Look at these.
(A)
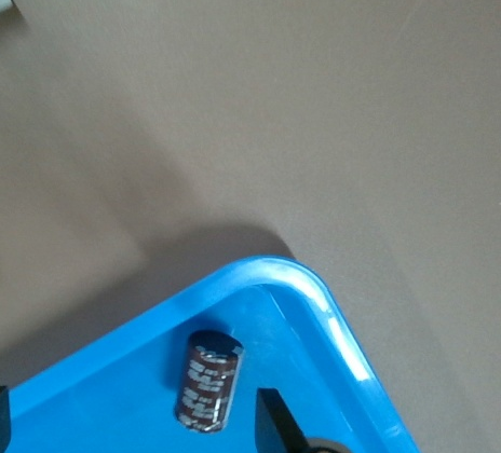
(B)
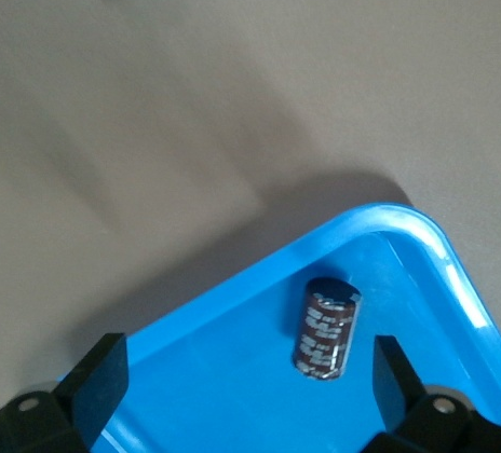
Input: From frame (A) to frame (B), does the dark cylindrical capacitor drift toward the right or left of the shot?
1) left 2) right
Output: 2
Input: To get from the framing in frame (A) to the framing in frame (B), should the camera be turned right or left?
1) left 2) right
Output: 1
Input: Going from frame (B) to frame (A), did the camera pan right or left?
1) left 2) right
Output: 2
